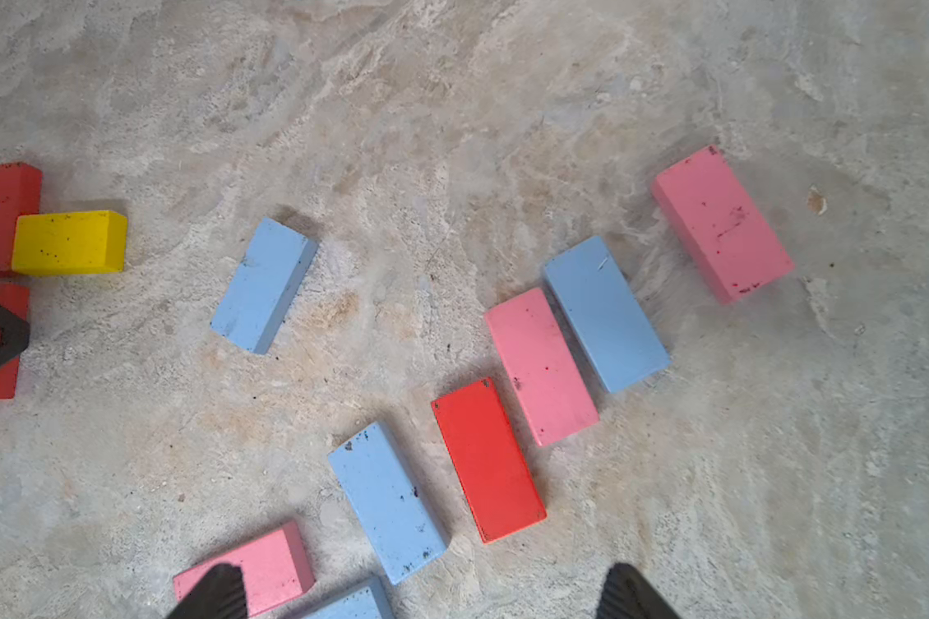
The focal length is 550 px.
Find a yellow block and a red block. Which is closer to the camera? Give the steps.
Yellow block: pixel (64, 240), depth ≈ 30.7 cm
Red block: pixel (475, 429), depth ≈ 24.6 cm
Compare the depths: 24.6 < 30.7
Closer: red block
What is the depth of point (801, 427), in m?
0.231
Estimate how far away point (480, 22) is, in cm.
29.3
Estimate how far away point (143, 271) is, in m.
0.310
